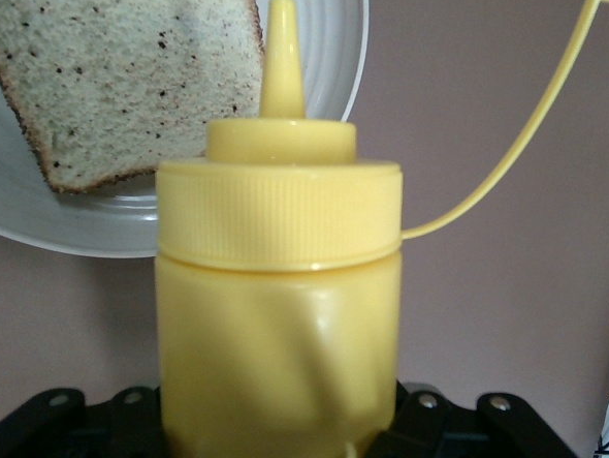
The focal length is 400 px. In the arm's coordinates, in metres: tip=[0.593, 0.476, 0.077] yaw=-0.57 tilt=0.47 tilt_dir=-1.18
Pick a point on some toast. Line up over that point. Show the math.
Toast: at (121, 64)
Going straight down, the gripper lands at: (245, 265)
Gap right in the image ≈ -0.047 m
Gap up in the image ≈ 0.112 m
Image right, in the arm's axes = (cos(yaw), sin(yaw)) = (cos(-0.57), sin(-0.57)) = (0.842, -0.540)
Image up, in the arm's axes = (-sin(yaw), cos(yaw)) = (0.540, 0.842)
Move = gap right · image right + gap up · image up = -0.047 · (0.842, -0.540) + 0.112 · (0.540, 0.842) = (0.021, 0.120) m
Goal = tip + move = (0.593, 0.476) + (0.021, 0.120) = (0.614, 0.596) m
Length of the move = √(0.021² + 0.120²) = 0.122 m
Lined up already (within 0.02 m)? 0.122 ≥ 0.02, so no
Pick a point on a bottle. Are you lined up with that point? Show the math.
Bottle: at (281, 303)
Going straight down, the gripper lands at: (245, 265)
Gap right in the image ≈ -0.024 m (measured in the arm's xy plane; from this camera angle, the point appears right of the landing spot)
Gap up in the image ≈ 0.075 m (measured in the arm's xy plane; from this camera angle, the point appears below the landing spot)
Image right, in the arm's axes = (cos(yaw), sin(yaw)) = (cos(-0.57), sin(-0.57)) = (0.842, -0.540)
Image up, in the arm's axes = (-sin(yaw), cos(yaw)) = (0.540, 0.842)
Move = gap right · image right + gap up · image up = -0.024 · (0.842, -0.540) + 0.075 · (0.540, 0.842) = (0.020, 0.076) m
Goal = tip + move = (0.593, 0.476) + (0.020, 0.076) = (0.613, 0.552) m
Length of the move = √(0.020² + 0.076²) = 0.079 m
Lined up (within 0.02 m)? 0.079 ≥ 0.02, so no
